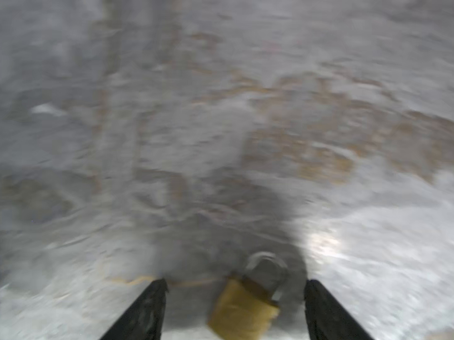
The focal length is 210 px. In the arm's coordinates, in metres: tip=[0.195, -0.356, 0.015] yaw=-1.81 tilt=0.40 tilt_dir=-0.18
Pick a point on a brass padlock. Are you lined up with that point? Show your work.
Brass padlock: pixel (242, 316)
Where the gripper would land: (235, 295)
Error right in the image ≈ 0.003 m
Error up in the image ≈ -0.009 m
Image right, in the arm's axes = (cos(yaw), sin(yaw)) = (cos(-1.81), sin(-1.81)) = (-0.237, -0.972)
Image up, in the arm's axes = (-sin(yaw), cos(yaw)) = (0.972, -0.237)
Move = error right × image right + error up × image up = 0.003 × (-0.237, -0.972) + (-0.009) × (0.972, -0.237) = (-0.009, -0.001) m
Goal = tip + move = (0.195, -0.356) + (-0.009, -0.001) = (0.186, -0.357) m
Length of the move = √((-0.009)² + (-0.001)²) = 0.009 m
Lined up (within 0.02 m)? 0.009 < 0.02, so yes
